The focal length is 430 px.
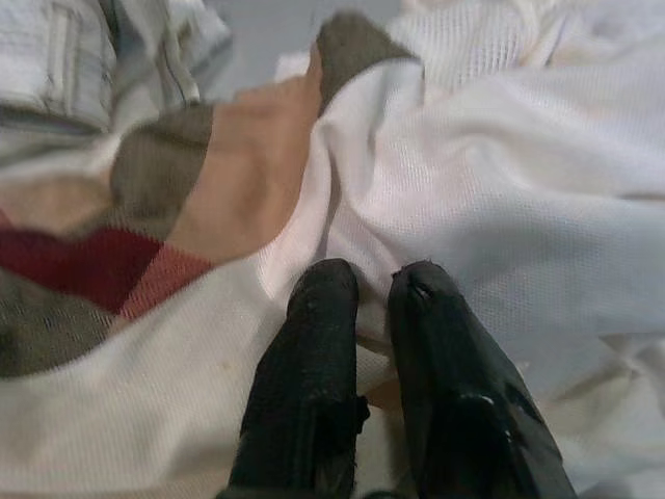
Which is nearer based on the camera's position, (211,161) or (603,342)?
(603,342)

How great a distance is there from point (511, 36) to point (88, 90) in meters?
0.204

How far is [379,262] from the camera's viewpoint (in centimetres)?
10.1

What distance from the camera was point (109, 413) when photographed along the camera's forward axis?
0.088m

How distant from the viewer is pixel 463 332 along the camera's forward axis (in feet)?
0.230

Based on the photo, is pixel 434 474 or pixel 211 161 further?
pixel 211 161

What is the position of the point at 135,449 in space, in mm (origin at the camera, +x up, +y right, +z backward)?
(-41, -40, -85)

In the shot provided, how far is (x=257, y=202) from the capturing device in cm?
12.0

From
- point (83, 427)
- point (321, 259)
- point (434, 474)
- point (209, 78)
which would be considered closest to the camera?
point (434, 474)

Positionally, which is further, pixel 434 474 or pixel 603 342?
pixel 603 342

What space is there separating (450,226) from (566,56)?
8.7 centimetres

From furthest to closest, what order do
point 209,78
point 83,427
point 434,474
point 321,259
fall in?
point 209,78 > point 321,259 > point 83,427 > point 434,474

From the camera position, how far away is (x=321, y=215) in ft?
0.358

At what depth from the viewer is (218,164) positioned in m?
0.125

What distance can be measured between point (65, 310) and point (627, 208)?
0.130 meters

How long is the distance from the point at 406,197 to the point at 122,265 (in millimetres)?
74

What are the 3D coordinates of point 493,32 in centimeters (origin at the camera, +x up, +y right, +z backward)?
(7.0, 5.1, -13.5)

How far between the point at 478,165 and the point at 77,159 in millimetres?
230

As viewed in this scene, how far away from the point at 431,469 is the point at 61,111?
0.747 feet

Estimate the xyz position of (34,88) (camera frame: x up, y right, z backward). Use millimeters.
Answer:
(76, -143, -200)

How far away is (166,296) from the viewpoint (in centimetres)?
10.6

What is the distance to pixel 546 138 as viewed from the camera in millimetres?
96

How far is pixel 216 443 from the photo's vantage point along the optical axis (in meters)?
0.087
